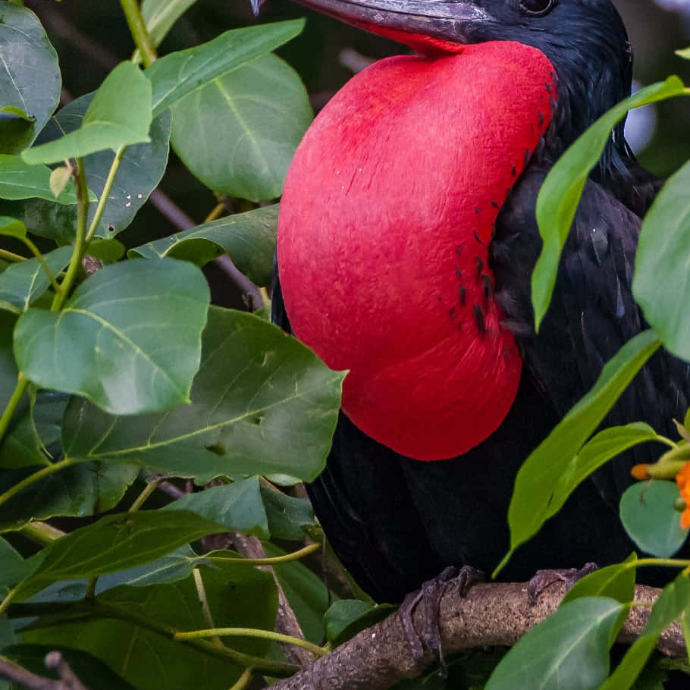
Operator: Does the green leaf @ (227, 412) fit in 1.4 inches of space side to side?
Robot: No.
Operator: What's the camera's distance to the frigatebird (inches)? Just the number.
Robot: 38.8
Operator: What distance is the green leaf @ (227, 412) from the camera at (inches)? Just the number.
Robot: 33.4
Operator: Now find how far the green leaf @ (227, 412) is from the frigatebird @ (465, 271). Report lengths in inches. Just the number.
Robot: 7.0
